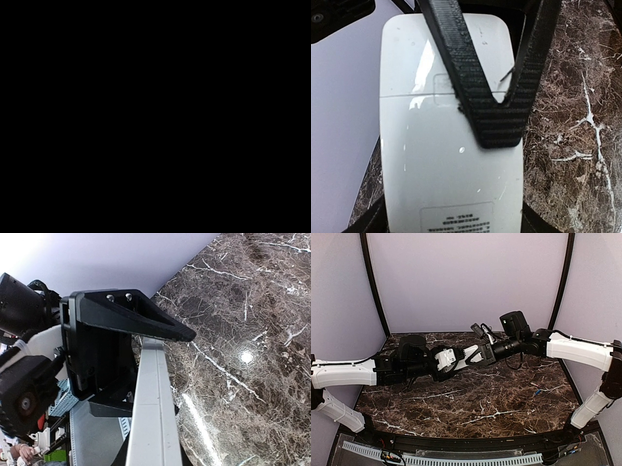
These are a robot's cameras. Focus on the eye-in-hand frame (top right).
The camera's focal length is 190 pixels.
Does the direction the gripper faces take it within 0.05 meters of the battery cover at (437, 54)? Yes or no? no
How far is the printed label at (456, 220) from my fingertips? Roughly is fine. 0.03 meters
